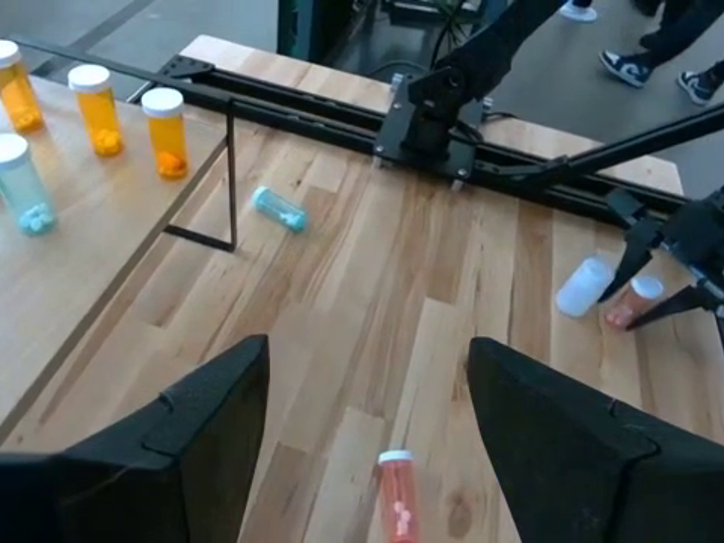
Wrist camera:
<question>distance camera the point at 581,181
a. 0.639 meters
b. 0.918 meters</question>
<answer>a.</answer>
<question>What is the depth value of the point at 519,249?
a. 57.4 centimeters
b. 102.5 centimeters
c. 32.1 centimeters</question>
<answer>a.</answer>
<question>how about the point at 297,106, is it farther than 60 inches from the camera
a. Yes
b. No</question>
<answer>b.</answer>
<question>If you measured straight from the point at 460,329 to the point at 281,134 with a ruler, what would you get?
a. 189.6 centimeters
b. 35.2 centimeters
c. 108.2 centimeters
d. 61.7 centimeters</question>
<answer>b.</answer>
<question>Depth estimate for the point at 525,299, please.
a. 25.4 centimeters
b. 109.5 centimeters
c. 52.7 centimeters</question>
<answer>c.</answer>
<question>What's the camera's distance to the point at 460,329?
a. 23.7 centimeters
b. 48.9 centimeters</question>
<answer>b.</answer>
